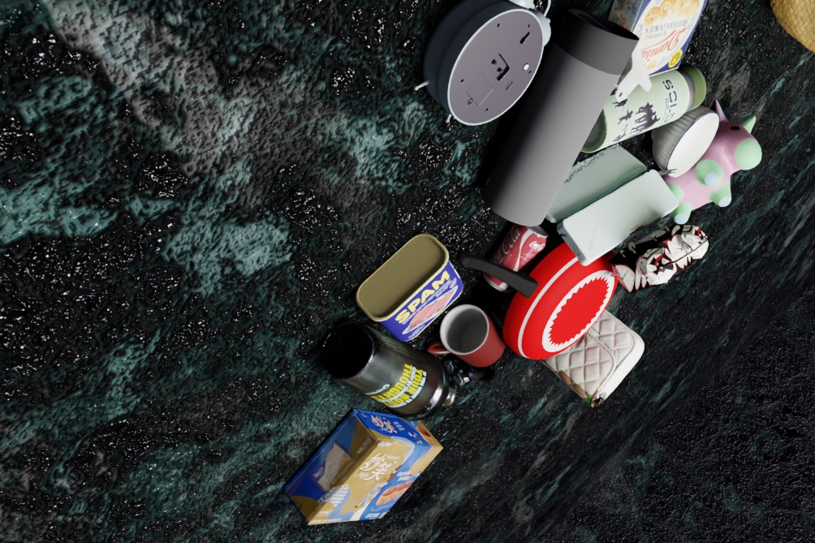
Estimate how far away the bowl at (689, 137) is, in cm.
114.8
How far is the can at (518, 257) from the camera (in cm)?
102.5
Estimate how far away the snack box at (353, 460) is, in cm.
110.6
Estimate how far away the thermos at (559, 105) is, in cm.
84.5
